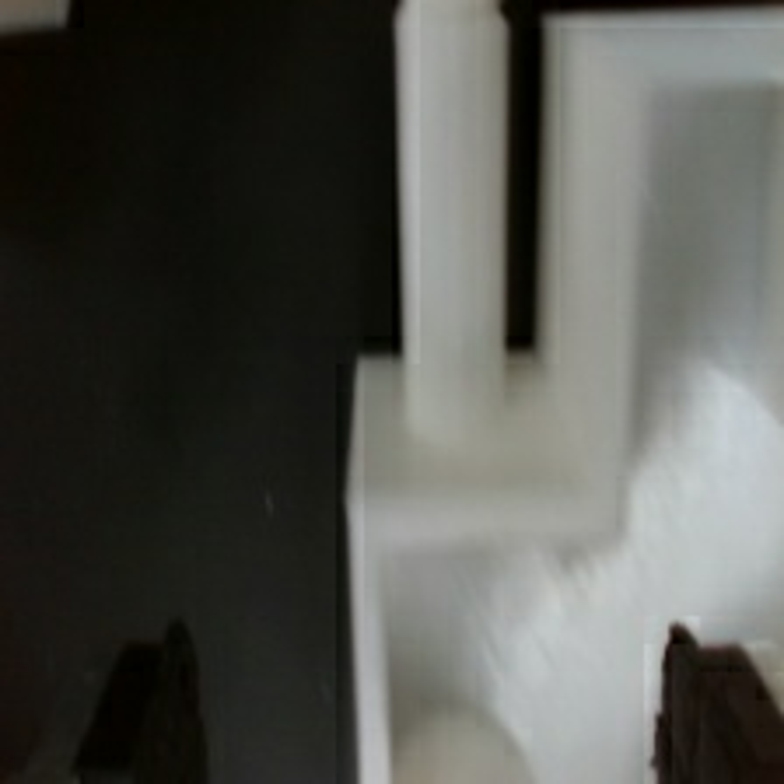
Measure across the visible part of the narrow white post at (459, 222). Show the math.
True size ≈ 1.5 cm
Endpoints: (404, 222), (505, 222)
Size in pixels = 505 - 404 = 101 px
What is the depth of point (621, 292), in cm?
9.3
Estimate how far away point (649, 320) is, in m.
0.09
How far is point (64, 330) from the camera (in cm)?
9.7
